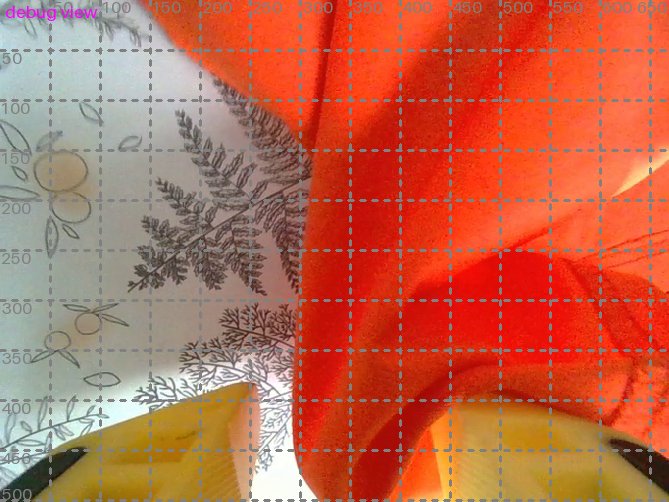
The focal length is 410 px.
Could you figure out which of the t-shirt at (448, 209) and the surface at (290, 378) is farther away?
surface at (290, 378)

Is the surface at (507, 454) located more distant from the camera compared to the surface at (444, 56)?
no

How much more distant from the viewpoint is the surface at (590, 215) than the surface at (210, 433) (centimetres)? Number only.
11.1

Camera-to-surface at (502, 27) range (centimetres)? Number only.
11.5

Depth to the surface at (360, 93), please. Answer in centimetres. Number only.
11.7

